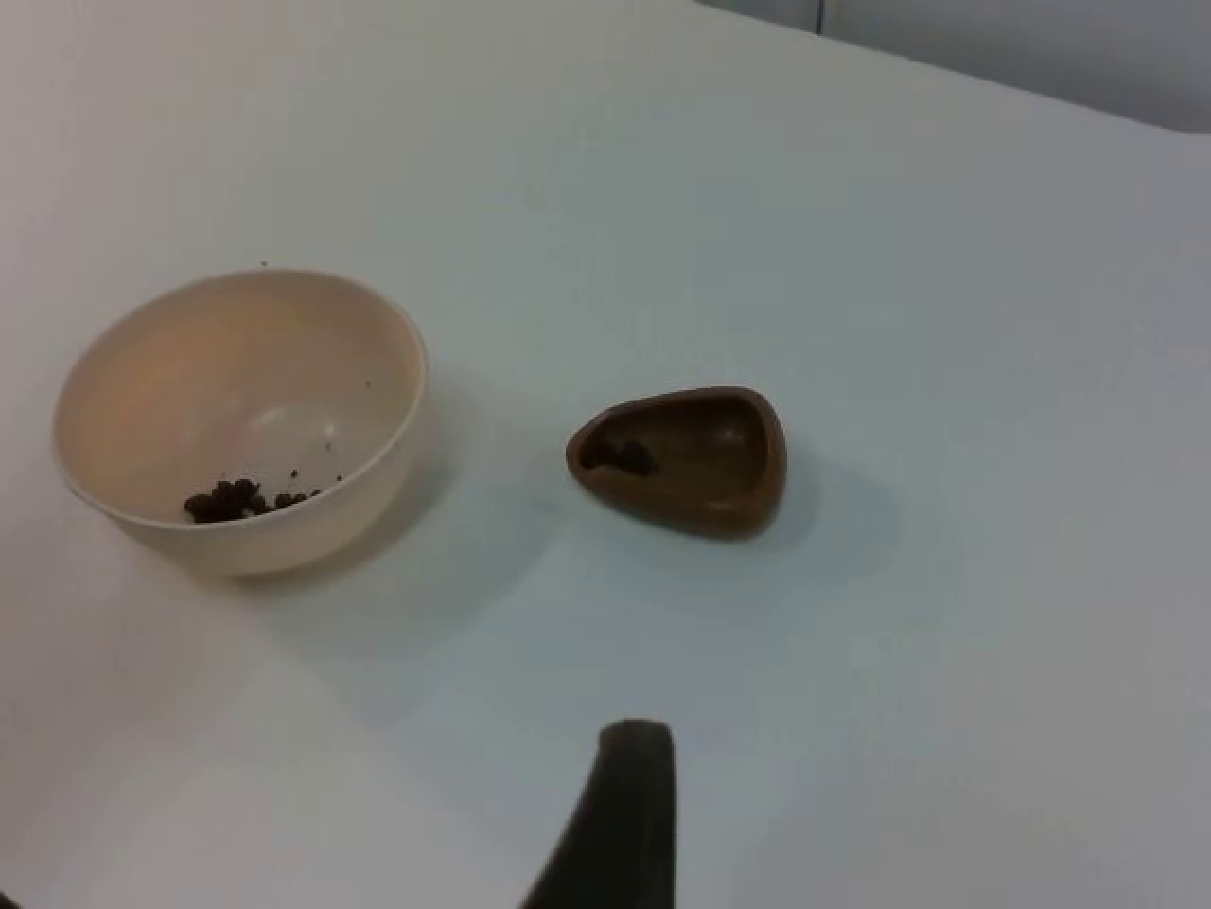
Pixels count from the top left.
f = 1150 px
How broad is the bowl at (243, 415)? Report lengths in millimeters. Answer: 143
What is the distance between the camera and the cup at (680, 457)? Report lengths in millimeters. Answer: 507
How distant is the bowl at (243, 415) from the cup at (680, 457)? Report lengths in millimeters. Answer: 200
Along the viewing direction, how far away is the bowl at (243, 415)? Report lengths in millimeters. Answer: 527
